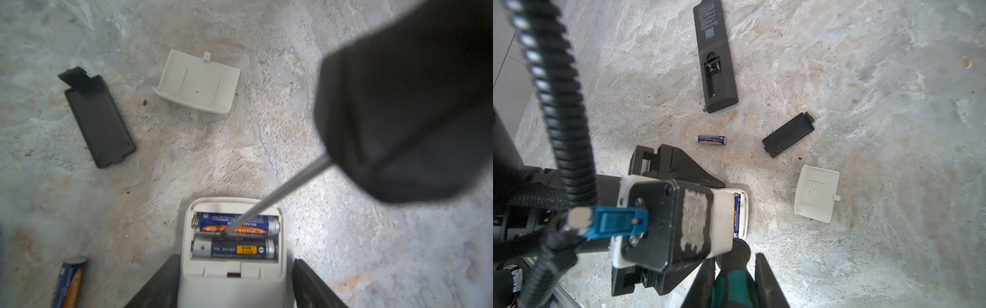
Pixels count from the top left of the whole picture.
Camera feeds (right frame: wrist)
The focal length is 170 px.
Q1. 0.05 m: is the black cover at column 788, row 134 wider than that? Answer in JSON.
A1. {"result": false}

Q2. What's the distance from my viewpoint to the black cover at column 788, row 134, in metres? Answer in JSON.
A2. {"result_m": 0.196}

